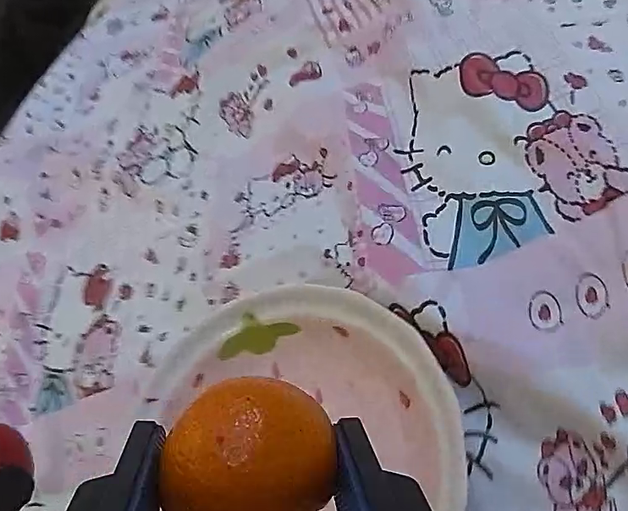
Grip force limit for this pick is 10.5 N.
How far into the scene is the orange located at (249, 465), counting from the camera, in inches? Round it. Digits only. 4
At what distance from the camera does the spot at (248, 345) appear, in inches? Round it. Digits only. 11
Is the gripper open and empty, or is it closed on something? It's closed on a round orange fruit.
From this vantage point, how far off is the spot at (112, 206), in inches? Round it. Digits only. 16
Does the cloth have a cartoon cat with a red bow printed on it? Yes, there's a white cat with a red bow at the upper right.
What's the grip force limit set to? 10.5 N
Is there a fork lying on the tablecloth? No, there's no fork in view.
